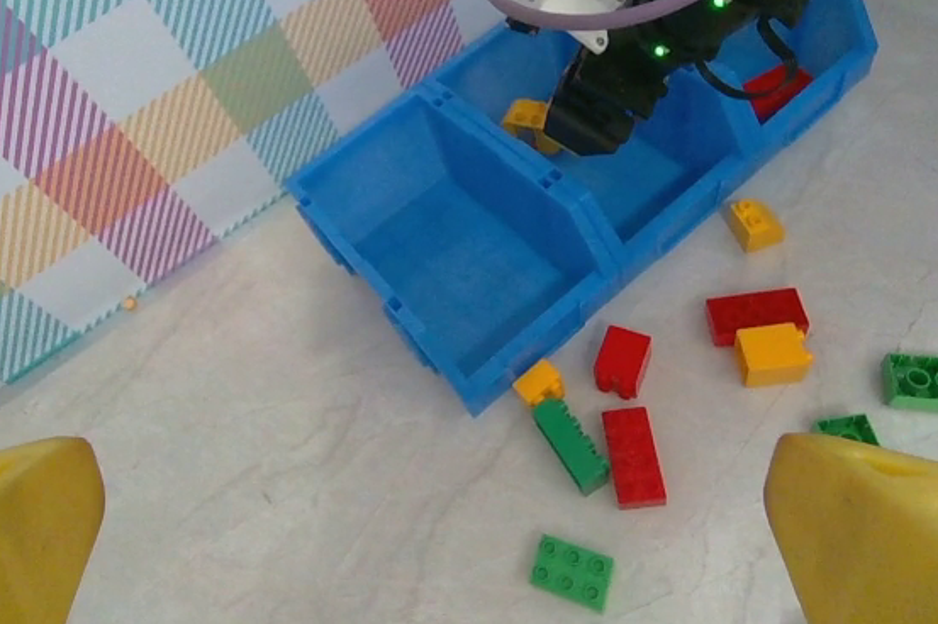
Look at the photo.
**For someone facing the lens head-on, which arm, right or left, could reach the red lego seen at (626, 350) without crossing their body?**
Left

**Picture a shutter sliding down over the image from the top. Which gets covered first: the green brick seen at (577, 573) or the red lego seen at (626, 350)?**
The red lego

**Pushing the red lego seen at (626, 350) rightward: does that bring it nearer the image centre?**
No

